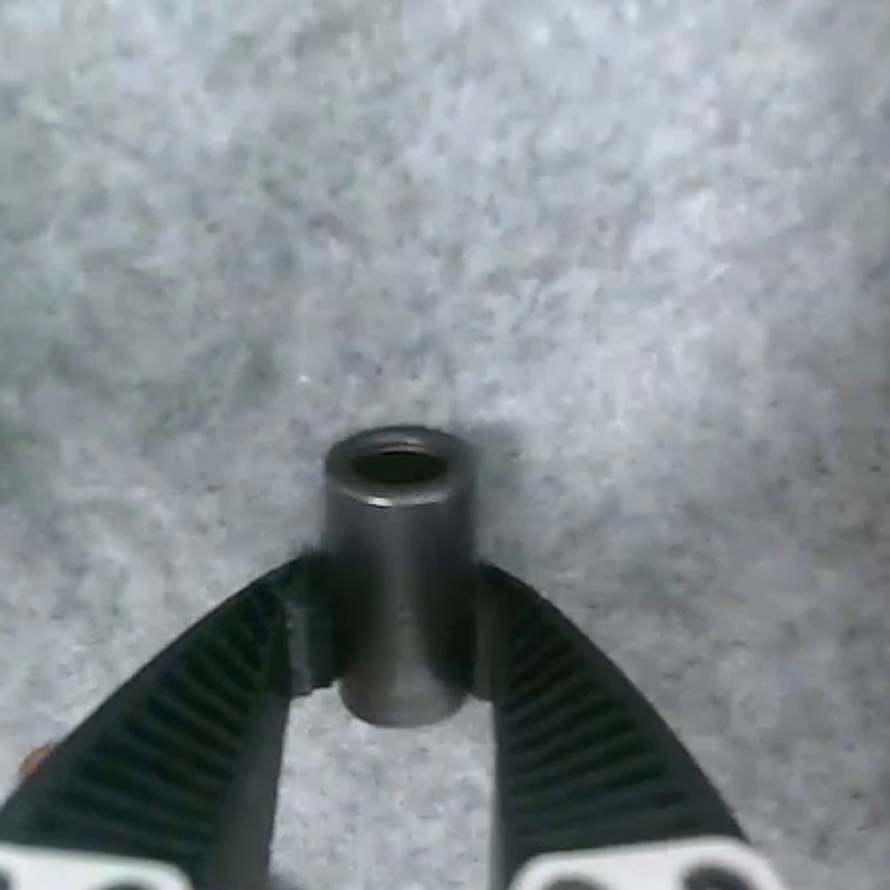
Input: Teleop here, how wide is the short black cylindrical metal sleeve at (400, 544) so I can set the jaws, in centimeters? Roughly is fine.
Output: It measures about 2 centimeters.
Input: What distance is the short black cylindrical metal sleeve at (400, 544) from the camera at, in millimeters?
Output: I'd say 103 millimeters.
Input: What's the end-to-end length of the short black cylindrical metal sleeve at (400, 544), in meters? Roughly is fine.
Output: Roughly 0.04 meters at its longest.
